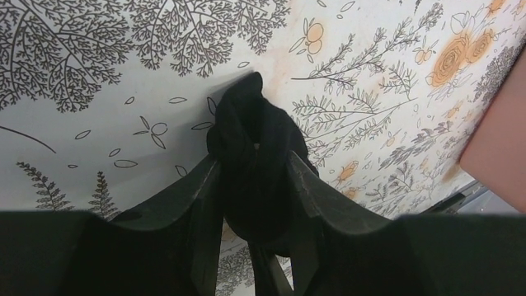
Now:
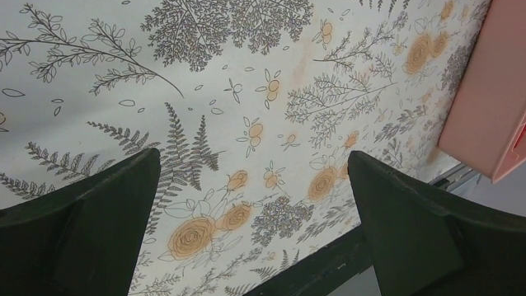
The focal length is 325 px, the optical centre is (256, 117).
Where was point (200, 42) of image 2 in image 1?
[71, 65]
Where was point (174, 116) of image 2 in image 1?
[42, 180]
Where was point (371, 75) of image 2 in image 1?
[381, 92]
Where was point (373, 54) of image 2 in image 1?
[387, 64]
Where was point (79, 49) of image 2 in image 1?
out of view
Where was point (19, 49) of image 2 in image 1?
out of view
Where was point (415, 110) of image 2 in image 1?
[437, 128]
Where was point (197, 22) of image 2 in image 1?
[56, 31]
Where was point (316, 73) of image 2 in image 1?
[296, 97]
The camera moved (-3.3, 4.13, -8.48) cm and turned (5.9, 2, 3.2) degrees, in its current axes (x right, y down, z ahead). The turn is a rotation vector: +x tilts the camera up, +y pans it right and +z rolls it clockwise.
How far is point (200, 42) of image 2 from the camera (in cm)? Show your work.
Same point in image 1: (71, 65)
Lens distortion: small
With the camera's turn undone = (71, 65) rotated by (-5.9, -2, -3.2) degrees = (56, 109)
Disparity in x = 56 - 200 = -144 px
Pixels from centre = 56 - 256 = -200 px
Depth = (focal length * move right - pixels from centre * move ahead) / disparity = (325 * (-3.3) - (-200) * (-8.48)) / (-144) = (-1072.5 - 1696) / (-144) = -2768.5 / (-144) = 19.2 cm
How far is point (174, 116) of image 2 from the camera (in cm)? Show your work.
Same point in image 1: (42, 180)
Lens distortion: small
With the camera's turn undone = (42, 180) rotated by (-5.9, -2, -3.2) degrees = (24, 231)
Disparity in x = 24 - 174 = -150 px
Pixels from centre = 24 - 256 = -232 px
Depth = (focal length * move right - pixels from centre * move ahead) / disparity = (325 * (-3.3) - (-232) * (-8.48)) / (-150) = (-1072.5 - 1967.36) / (-150) = -3039.86 / (-150) = 20.3 cm
